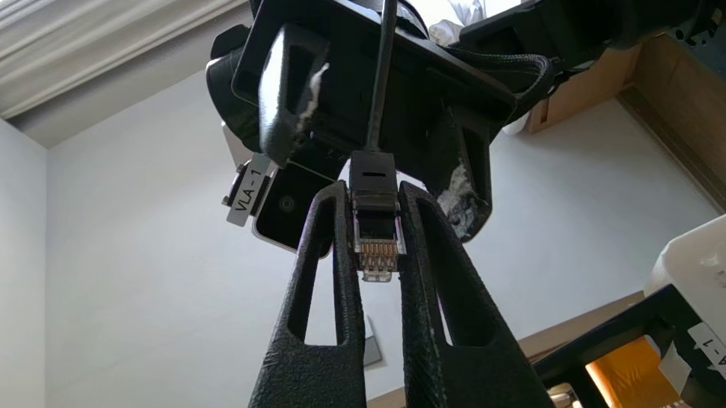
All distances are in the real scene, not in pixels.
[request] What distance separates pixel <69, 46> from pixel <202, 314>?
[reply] It's about 4.6 feet.
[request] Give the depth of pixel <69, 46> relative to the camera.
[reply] The camera is 7.1 feet from pixel <69, 46>.
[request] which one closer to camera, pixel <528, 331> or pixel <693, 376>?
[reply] Pixel <693, 376> is nearer the lens.
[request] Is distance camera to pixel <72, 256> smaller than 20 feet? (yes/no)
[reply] yes
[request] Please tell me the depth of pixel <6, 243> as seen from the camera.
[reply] It's roughly 6.5 feet from the lens.
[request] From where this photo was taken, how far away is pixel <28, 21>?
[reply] Maybe 6.6 feet.
